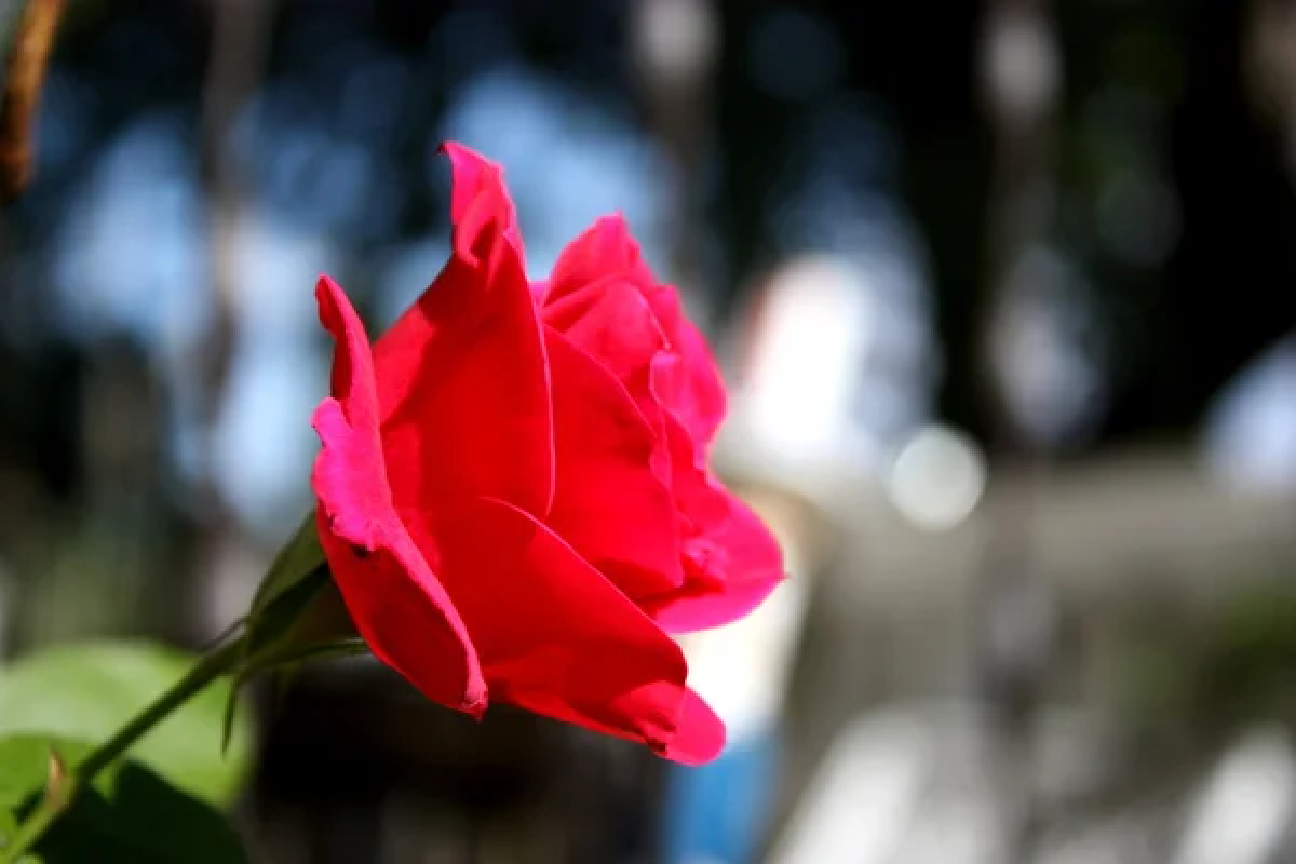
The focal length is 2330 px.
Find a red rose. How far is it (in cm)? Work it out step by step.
Pixel: (536, 482)
Edges: (446, 150), (627, 737)
Size in pixels = √((627 − 446)² + (737 − 150)²) = 614 px
Physical size ≈ 7.7 cm
Distance = focal length × physical size ÷ size in pixels = 2330 × 7.7 ÷ 614 = 29.2 cm
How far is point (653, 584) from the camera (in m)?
0.300
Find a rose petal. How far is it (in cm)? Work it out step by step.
Pixel: (381, 534)
Edges: (320, 279), (441, 703)
Size in pixels = √((441 − 320)² + (703 − 279)²) = 441 px
Physical size ≈ 5.2 cm
Distance = focal length × physical size ÷ size in pixels = 2330 × 5.2 ÷ 441 = 27.5 cm
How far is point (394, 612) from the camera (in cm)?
27.3
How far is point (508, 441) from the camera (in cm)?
29.1
